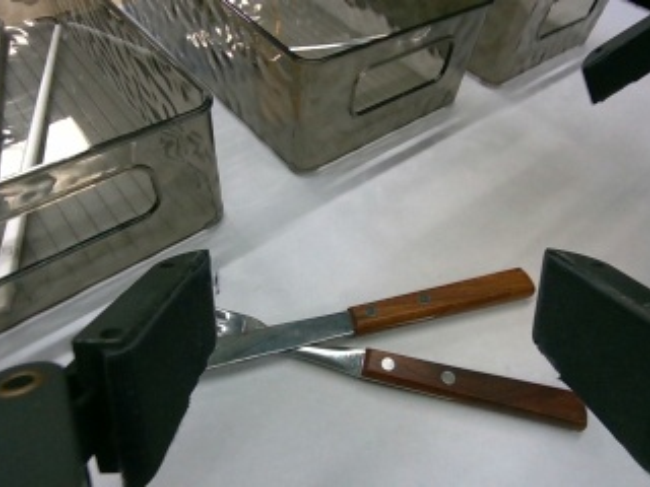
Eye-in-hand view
How far from the camera would you say the spot at pixel 336,352 is (centimetres)?
Answer:
It's roughly 19.6 cm from the lens.
what depth is the spot at pixel 82,53 at
I need it in centimetres.
Answer:
Roughly 32.4 cm from the viewpoint.
does the spot at pixel 244,388 sit further than 9 cm away from the lens
Answer yes or no.
Answer:
yes
I need to know: is the spot at pixel 638,345 over 3.1 cm from the camera? Answer yes or no.
Answer:
yes
Is the spot at pixel 486,285 located more distant from the camera compared to the spot at pixel 608,234? Answer yes or no.
Answer:
no
Is the camera more than 10 cm away from the spot at pixel 263,31? Answer yes or no.
Answer:
yes
